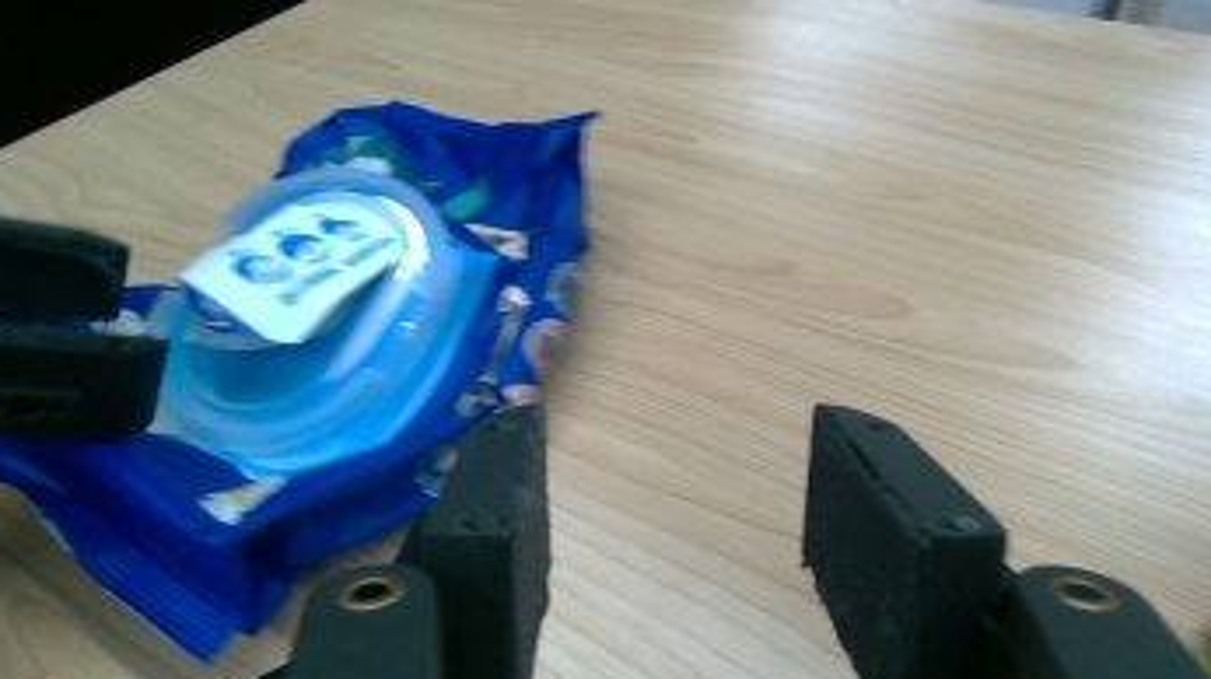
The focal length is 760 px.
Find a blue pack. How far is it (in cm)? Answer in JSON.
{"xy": [194, 512], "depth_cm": 17.3}
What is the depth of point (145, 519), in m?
0.175
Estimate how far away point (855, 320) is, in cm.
24.7
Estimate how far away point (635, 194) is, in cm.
30.4
